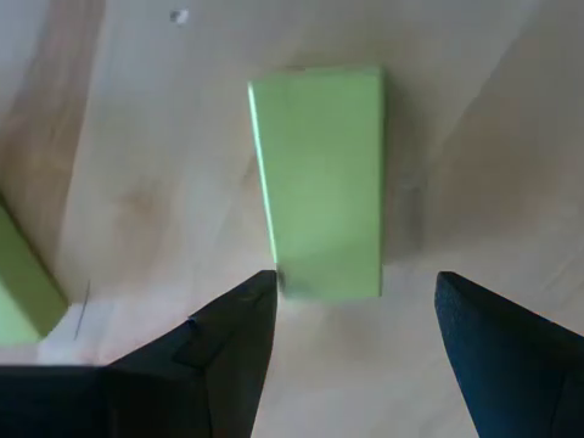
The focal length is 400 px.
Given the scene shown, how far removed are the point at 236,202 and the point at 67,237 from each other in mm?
56

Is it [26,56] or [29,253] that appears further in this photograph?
[29,253]

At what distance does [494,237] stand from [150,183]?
0.334ft

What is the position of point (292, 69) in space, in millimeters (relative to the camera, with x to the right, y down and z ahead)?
(0, -36, 97)

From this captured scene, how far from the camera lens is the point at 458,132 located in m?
0.10

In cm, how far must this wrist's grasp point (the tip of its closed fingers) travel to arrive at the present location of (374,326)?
3.3

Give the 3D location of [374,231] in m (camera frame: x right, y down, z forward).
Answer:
(0.021, 0.003, 0.100)

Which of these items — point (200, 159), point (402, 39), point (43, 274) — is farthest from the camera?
point (43, 274)

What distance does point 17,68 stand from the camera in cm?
10.3

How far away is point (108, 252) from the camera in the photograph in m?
0.13

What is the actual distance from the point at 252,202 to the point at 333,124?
0.124ft

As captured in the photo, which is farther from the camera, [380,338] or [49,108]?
[380,338]

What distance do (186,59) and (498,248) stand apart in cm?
10.2

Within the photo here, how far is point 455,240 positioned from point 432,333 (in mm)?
39

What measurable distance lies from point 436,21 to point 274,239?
0.213 ft

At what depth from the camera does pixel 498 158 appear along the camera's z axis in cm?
10.1

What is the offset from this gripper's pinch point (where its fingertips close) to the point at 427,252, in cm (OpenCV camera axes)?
(2.2, -1.0, 1.0)

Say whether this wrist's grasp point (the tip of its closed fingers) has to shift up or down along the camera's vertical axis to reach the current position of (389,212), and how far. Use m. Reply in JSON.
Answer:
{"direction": "up", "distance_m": 0.022}

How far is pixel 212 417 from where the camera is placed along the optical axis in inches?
2.53

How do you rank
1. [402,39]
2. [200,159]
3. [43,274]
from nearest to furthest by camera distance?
1. [402,39]
2. [200,159]
3. [43,274]

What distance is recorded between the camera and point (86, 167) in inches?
4.53

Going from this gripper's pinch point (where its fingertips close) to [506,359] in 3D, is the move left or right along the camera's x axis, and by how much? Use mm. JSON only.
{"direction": "right", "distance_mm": 19}

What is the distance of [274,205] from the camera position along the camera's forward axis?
0.324 ft

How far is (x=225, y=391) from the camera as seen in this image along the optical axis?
2.75 inches

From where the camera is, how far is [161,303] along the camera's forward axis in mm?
138

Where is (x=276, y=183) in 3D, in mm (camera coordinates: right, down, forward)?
(-3, -9, 96)
